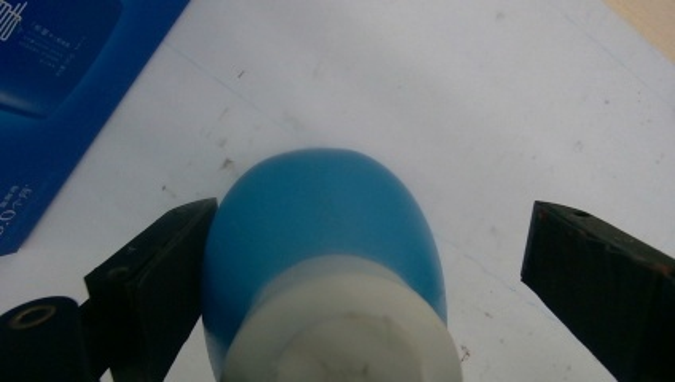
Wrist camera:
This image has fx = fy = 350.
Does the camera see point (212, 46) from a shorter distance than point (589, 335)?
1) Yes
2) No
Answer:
2) No
